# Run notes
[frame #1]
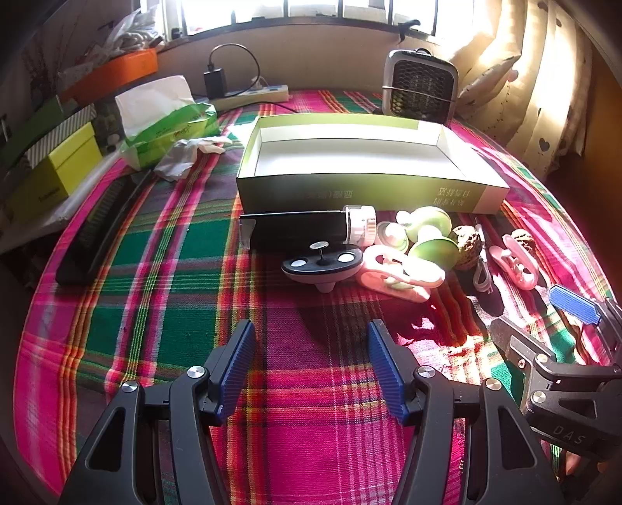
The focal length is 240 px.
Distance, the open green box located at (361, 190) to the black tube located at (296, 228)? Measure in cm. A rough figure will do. Roughly 6 cm.
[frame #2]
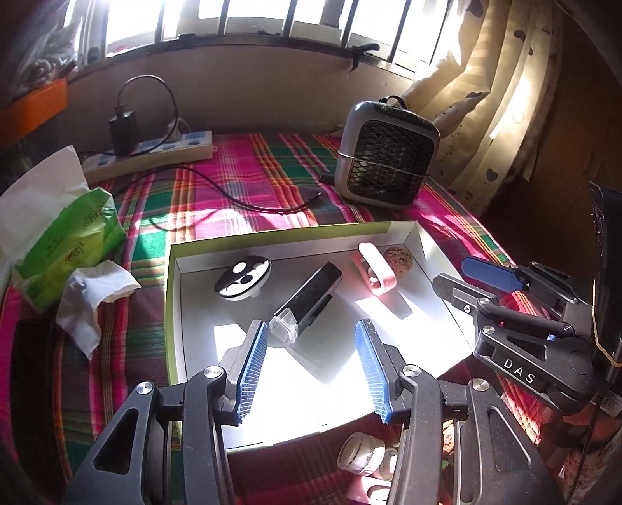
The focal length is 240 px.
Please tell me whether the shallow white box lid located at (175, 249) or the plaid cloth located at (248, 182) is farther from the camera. Looks like the plaid cloth.
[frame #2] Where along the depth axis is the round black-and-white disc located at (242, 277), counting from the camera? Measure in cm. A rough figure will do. It's 17 cm away.
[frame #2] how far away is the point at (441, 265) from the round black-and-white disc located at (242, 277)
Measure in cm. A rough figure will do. About 19 cm.
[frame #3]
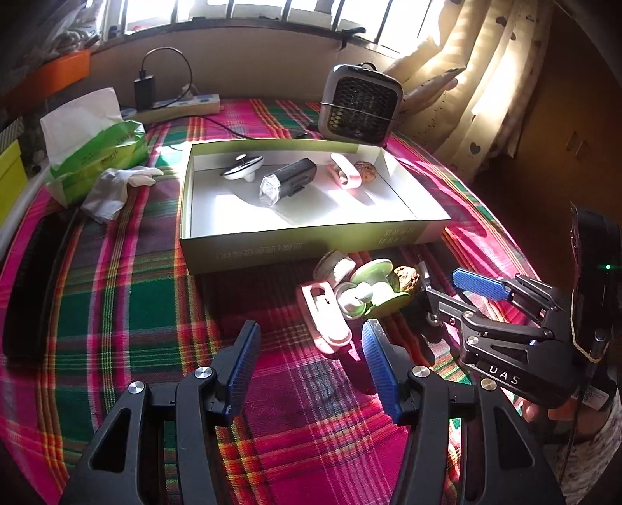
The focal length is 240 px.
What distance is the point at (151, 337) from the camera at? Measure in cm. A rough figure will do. That's 12 cm.
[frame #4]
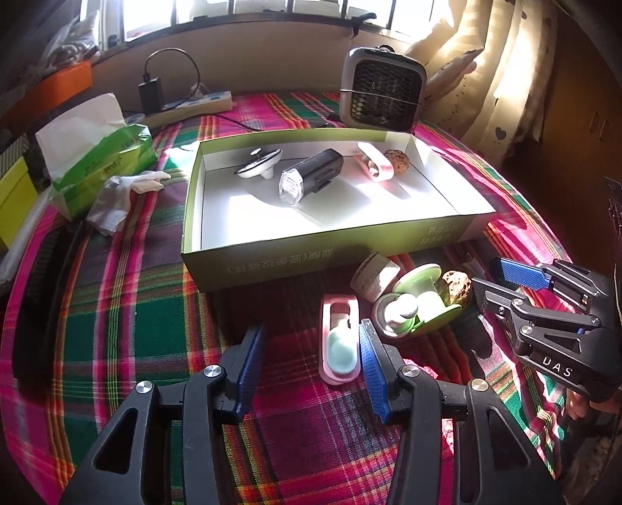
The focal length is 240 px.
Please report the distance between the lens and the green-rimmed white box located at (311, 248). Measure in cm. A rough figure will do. 13 cm.
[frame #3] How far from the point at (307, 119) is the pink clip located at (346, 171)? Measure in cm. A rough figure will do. I get 25 cm.
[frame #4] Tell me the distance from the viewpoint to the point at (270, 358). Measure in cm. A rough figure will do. Its depth is about 12 cm.
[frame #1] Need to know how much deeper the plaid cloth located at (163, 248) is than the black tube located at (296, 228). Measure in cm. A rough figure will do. Estimated 2 cm.
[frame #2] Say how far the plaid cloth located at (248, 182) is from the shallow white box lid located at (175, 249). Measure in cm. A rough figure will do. Estimated: 16 cm.
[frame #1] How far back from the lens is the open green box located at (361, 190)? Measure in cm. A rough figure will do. I'd say 16 cm.
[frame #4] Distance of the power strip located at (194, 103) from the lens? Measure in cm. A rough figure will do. 32 cm from the camera.
